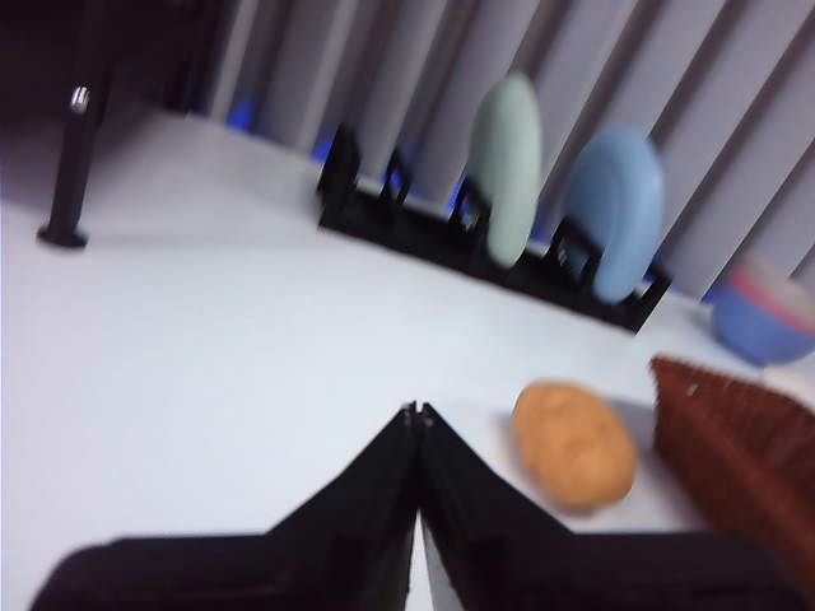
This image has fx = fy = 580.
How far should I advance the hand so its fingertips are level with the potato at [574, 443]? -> 6.6 in
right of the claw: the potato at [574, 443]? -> Yes
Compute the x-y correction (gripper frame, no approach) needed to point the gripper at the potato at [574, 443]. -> Right 3.5 in, then down 4.6 in
